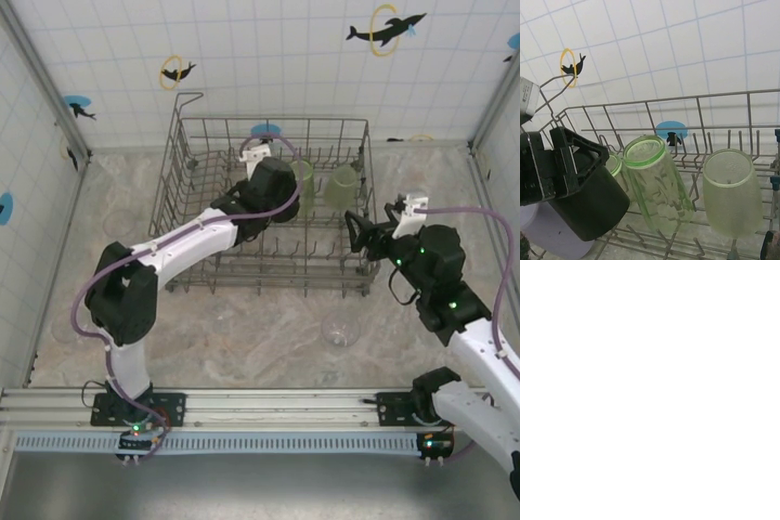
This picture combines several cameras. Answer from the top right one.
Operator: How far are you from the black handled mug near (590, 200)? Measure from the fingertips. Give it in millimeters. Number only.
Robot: 190
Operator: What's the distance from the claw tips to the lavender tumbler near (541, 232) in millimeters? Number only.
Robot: 288
